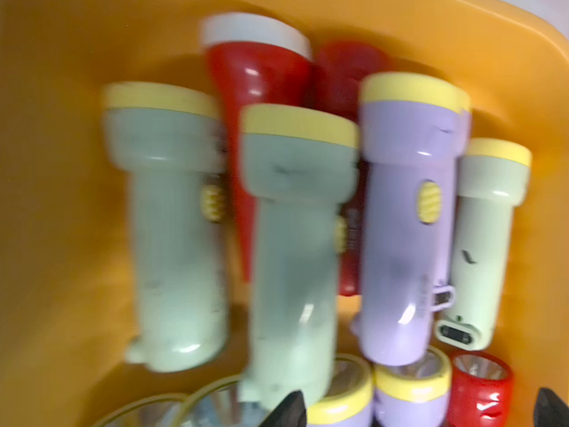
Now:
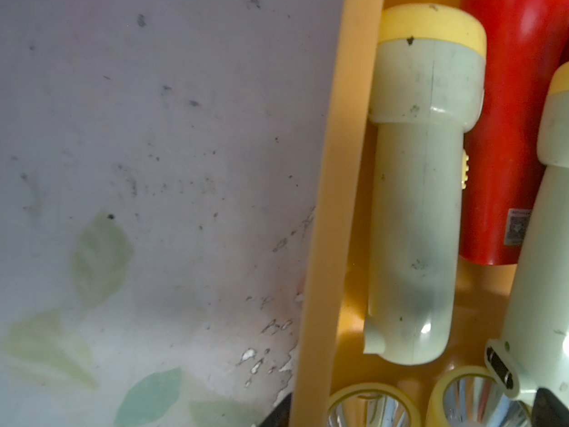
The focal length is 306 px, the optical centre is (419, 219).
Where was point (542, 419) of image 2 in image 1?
on the gripper
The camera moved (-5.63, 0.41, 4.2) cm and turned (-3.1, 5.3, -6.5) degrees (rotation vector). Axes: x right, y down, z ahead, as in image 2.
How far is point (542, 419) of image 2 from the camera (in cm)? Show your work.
Same point in image 1: it moves with the camera, so can't triangulate
Depth by eye ≈ 8.6 cm
